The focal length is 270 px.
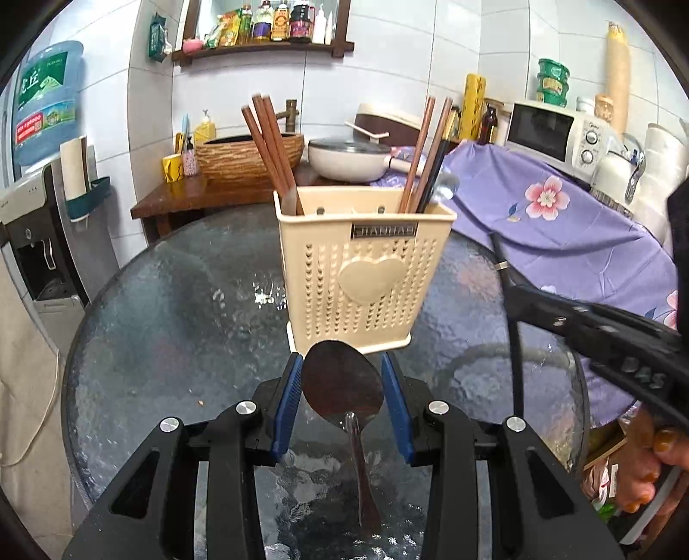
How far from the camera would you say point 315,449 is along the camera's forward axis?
0.621 feet

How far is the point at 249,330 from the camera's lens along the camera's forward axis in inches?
11.43

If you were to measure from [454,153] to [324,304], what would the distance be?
3.573 ft

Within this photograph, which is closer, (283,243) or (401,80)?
(283,243)

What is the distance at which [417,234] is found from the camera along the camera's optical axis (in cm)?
19.6

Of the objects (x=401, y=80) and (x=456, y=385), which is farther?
(x=401, y=80)

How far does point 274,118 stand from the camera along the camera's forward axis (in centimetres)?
17.7

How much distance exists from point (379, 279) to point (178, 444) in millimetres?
184

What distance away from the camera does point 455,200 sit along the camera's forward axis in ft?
2.461

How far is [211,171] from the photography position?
694mm

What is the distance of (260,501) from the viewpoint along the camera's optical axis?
0.146 metres

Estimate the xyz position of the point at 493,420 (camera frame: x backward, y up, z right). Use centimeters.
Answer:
(-21.3, -13.2, 15.2)

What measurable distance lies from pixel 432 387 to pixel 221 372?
0.216 metres

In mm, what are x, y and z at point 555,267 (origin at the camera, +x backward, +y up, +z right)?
(-553, 61, 583)

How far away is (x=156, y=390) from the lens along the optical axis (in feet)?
0.674

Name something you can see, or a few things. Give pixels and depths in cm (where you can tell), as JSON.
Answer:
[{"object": "utensil holder", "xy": [358, 267], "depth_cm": 20.0}, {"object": "glass table", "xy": [172, 310]}]

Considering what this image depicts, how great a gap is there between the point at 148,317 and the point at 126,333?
40 mm

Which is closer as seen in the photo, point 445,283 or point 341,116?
point 445,283
